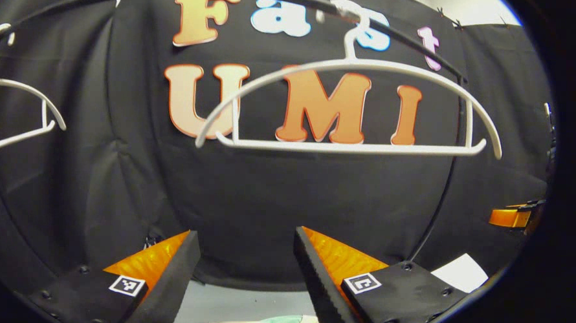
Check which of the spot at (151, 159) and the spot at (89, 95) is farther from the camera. the spot at (151, 159)
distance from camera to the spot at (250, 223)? 941 millimetres
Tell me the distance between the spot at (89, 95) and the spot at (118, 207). 528 millimetres
